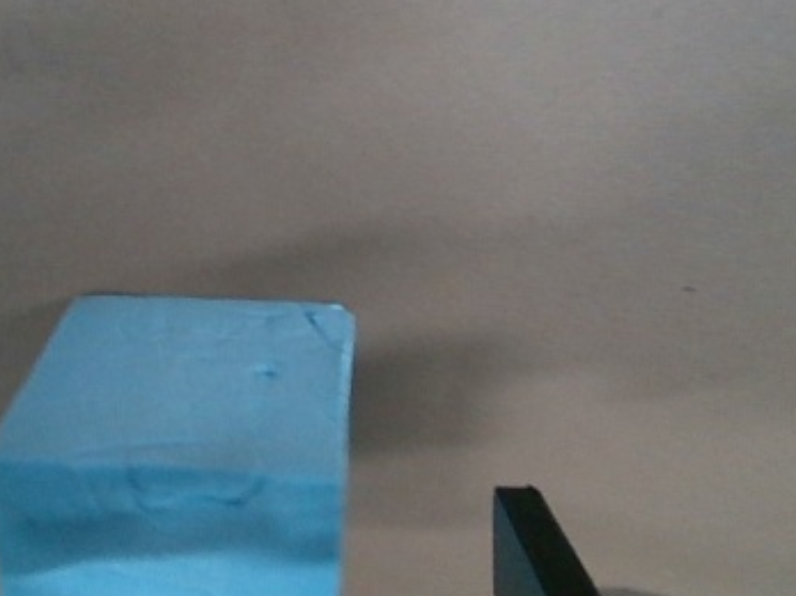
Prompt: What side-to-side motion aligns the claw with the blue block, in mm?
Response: left by 10 mm

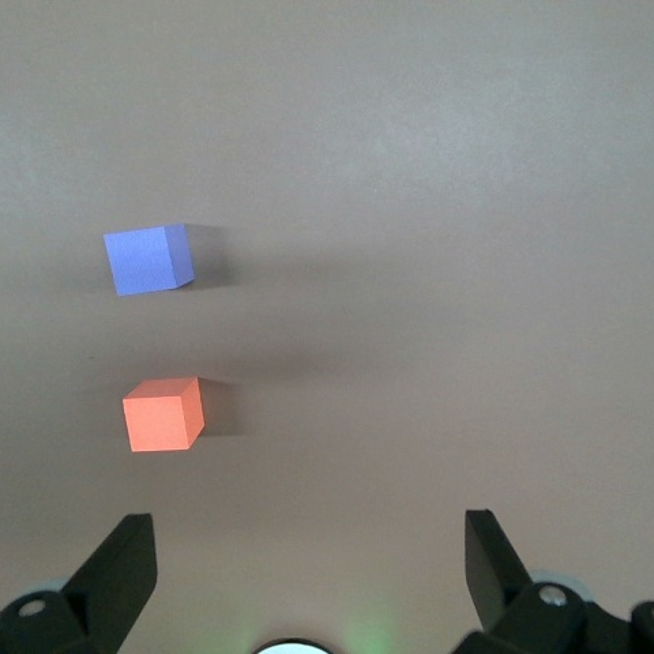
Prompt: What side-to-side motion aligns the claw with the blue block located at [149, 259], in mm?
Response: left by 175 mm

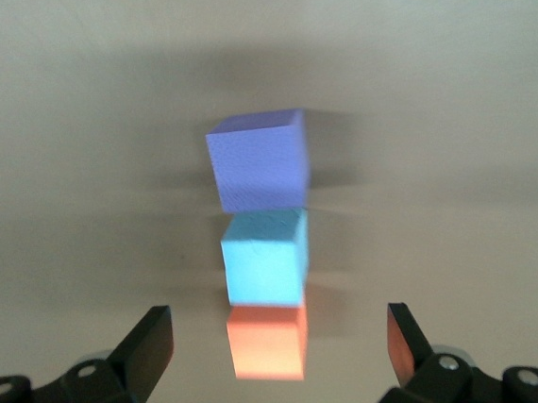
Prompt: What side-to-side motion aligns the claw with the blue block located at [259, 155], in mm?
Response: left by 19 mm

